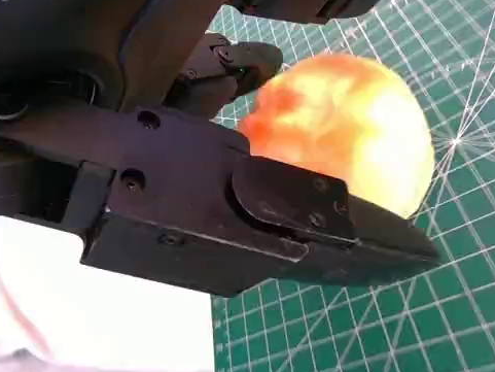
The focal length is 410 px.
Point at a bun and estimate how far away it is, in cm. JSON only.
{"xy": [343, 129], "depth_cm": 12.5}
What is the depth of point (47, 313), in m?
0.40
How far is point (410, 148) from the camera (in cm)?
13.1
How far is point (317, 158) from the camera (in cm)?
12.4
